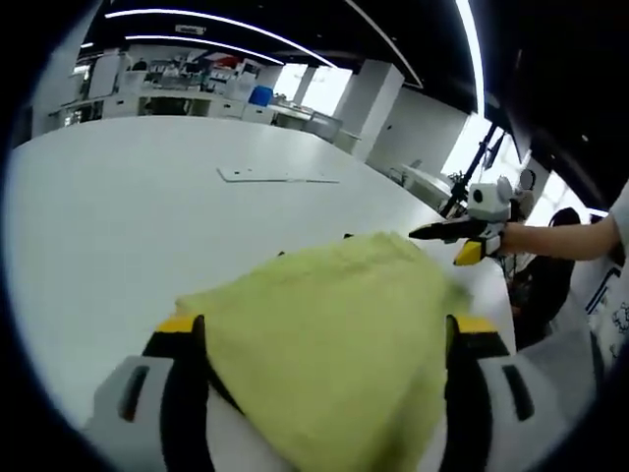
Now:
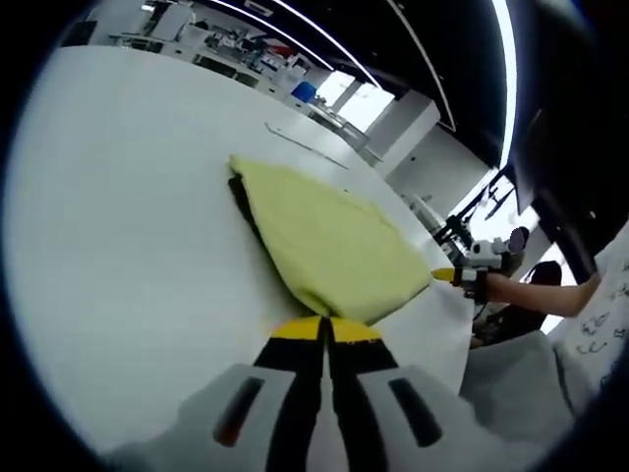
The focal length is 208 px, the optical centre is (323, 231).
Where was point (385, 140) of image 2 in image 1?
[357, 117]
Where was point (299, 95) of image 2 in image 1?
[256, 101]
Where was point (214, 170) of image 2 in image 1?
hidden
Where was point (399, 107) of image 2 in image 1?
[360, 80]
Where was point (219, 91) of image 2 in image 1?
[154, 148]
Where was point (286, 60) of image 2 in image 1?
[234, 69]
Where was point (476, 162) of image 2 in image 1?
[453, 113]
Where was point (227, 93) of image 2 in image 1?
[165, 145]
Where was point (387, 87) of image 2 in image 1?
[342, 64]
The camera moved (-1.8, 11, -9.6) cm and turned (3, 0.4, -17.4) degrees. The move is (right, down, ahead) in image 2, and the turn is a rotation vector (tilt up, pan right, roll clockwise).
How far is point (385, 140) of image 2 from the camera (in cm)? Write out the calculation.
Match in image 1: (357, 117)
Lens distortion: too large to triangulate
Estimated depth ≈ 420.8 cm
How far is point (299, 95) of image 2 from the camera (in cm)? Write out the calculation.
Match in image 1: (256, 101)
Lens distortion: too large to triangulate
Estimated depth ≈ 225.5 cm
